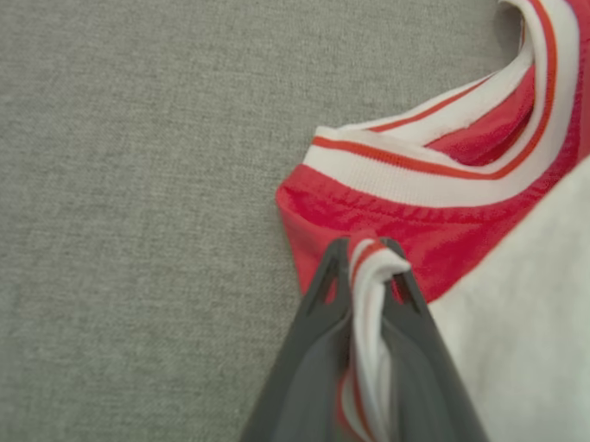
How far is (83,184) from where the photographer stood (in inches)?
5.08

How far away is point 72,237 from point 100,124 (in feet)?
0.132

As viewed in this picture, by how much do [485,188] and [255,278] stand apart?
0.239ft

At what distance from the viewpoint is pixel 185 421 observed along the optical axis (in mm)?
100

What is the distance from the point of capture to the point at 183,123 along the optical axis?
0.142 m

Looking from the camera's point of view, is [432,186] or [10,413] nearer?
[10,413]

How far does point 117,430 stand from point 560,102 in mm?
160

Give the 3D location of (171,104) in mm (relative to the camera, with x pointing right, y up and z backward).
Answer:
(-40, 39, -147)

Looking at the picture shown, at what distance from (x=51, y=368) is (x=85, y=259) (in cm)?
2.8

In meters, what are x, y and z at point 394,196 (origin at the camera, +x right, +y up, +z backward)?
(0.029, 0.007, -0.119)

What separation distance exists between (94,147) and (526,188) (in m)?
0.132

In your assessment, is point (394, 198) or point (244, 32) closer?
point (394, 198)

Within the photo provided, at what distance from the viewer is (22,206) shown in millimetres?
125

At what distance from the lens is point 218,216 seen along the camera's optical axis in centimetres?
12.6

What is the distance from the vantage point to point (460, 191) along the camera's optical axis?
120 mm

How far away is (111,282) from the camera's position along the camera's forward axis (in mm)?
115

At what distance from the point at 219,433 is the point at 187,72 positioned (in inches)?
4.66

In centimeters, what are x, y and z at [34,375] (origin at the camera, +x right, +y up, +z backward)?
(-6.0, -3.6, -10.4)

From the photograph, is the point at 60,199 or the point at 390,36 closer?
the point at 60,199

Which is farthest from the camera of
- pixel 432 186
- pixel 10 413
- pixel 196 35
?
pixel 196 35

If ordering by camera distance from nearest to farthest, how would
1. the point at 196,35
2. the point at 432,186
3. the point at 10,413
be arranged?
1. the point at 10,413
2. the point at 432,186
3. the point at 196,35

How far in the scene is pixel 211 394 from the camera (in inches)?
4.06

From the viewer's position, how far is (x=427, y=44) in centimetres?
17.6
